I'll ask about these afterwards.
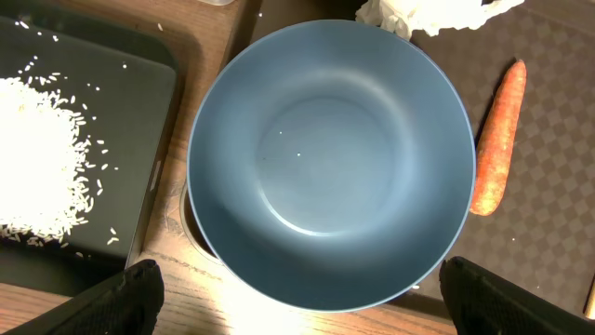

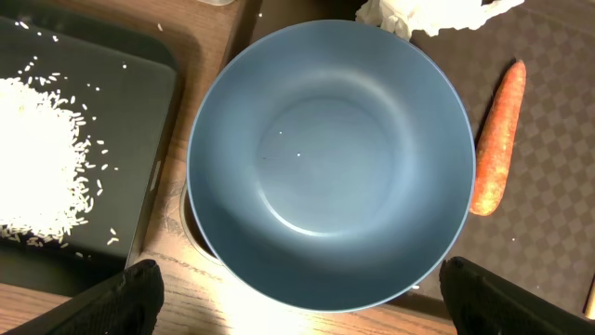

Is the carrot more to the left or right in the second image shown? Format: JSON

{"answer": "right"}

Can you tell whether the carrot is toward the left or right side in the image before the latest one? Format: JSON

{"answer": "right"}

